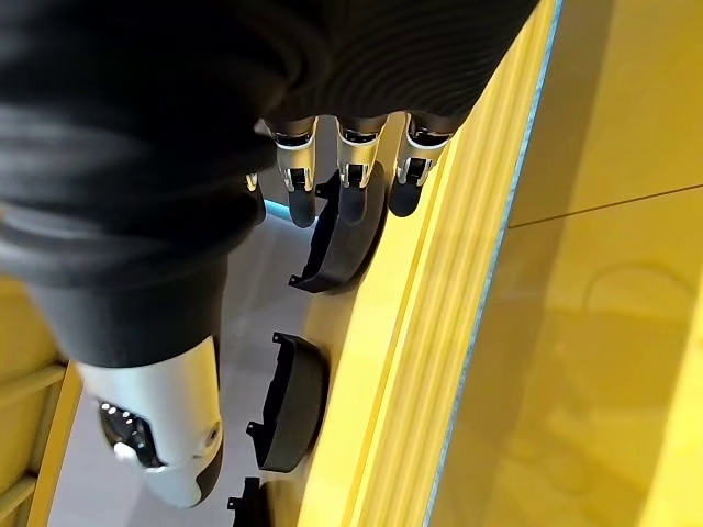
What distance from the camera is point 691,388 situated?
24.8cm

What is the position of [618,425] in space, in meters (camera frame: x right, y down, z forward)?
(0.237, 0.121, 0.289)

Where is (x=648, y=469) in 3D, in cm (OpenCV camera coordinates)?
(24.1, 14.5, 26.3)

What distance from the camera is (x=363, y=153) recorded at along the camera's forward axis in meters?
0.137

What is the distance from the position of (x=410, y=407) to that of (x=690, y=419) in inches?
9.54

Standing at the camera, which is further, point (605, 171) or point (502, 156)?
point (605, 171)

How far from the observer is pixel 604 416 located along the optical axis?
0.989ft

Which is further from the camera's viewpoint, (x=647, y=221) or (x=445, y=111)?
(x=647, y=221)

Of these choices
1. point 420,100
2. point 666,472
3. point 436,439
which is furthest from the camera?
point 666,472

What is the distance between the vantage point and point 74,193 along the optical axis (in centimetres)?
4.5

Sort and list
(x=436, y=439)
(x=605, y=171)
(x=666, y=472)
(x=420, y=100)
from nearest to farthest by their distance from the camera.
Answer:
(x=420, y=100), (x=436, y=439), (x=666, y=472), (x=605, y=171)

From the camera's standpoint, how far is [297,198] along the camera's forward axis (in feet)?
0.532

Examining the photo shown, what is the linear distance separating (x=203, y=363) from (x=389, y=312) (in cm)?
11.2

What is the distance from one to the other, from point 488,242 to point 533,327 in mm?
284

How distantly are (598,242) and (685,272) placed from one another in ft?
0.258

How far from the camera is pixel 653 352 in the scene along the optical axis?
27.6 cm

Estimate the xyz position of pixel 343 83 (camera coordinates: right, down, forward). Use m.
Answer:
(0.002, -0.039, 0.069)

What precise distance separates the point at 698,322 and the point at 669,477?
0.115 meters

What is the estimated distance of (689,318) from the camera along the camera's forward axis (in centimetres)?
25.8

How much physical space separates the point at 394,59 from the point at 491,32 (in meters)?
0.018

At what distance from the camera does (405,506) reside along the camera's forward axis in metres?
0.154

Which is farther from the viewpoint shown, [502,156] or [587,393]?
[587,393]

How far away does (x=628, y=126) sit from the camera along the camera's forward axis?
1.093ft
